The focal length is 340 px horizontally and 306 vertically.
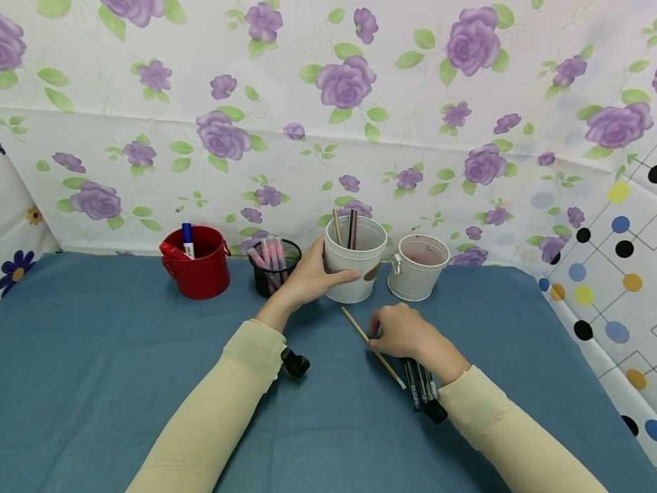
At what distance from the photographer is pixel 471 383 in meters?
0.38

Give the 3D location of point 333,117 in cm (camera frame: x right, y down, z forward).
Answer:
(0.9, -22.7, 53.5)

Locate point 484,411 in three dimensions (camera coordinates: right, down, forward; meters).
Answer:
(0.173, 0.203, 0.363)

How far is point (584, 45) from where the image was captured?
1.572 feet

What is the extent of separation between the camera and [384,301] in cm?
65.4

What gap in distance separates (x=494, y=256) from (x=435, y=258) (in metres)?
0.18

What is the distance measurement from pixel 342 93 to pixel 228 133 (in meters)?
0.19

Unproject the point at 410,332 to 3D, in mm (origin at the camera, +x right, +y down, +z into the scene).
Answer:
(110, 127, 444)

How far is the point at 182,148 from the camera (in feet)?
1.82

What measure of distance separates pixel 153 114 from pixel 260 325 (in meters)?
0.38

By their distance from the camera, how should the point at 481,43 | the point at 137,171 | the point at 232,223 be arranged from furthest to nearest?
the point at 232,223
the point at 137,171
the point at 481,43

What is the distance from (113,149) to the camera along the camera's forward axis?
21.32 inches

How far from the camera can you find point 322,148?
1.865ft

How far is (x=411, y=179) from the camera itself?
609 millimetres

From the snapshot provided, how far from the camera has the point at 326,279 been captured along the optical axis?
20.93 inches

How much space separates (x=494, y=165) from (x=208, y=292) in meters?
0.58

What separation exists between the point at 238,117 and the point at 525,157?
0.51 metres

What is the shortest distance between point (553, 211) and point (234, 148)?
623 millimetres

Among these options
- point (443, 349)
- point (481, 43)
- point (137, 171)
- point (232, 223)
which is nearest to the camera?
point (443, 349)

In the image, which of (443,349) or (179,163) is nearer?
(443,349)

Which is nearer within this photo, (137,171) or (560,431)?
(560,431)

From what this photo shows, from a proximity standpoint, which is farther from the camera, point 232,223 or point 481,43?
point 232,223

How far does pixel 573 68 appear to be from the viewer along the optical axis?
0.50m
